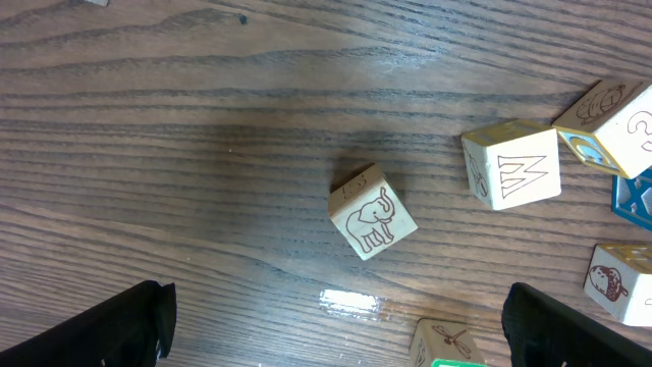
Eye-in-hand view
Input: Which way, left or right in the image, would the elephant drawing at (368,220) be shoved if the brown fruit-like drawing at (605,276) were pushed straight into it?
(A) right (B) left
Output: B
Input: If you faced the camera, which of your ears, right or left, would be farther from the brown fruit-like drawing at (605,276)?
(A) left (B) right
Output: B
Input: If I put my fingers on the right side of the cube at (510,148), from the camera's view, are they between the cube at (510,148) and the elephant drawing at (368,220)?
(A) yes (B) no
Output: B
